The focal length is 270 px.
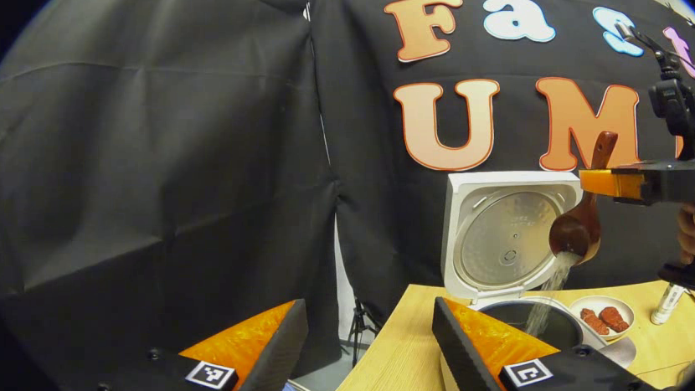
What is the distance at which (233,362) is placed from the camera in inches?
3.04

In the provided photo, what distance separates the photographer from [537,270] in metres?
0.400

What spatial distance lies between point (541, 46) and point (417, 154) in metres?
0.601

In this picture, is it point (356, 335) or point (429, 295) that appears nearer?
point (429, 295)

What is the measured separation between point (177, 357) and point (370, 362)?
1.800 ft

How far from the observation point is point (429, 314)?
64.9 cm

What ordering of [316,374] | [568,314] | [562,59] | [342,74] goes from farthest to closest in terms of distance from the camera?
[316,374], [342,74], [562,59], [568,314]

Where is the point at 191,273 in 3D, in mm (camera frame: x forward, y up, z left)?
(531, -206, 371)

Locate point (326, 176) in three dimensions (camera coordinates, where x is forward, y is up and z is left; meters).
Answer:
(1.017, 0.083, 0.082)

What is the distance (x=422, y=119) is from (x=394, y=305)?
0.897 m

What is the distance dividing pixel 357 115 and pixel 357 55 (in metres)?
0.278

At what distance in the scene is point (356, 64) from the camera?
902mm

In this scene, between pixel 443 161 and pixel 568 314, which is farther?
pixel 443 161

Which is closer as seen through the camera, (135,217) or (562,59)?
(135,217)

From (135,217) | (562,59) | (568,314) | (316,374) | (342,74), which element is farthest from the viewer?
(316,374)

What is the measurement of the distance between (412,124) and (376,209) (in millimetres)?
391

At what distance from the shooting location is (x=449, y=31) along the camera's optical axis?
0.682m

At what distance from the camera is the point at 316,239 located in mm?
960

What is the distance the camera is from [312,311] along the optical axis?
37.73 inches

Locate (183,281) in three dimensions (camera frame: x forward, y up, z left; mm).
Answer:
(511, -226, 386)

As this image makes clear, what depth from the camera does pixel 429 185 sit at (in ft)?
2.835

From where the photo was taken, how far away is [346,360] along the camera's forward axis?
4.061ft

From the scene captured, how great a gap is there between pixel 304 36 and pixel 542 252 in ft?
3.715
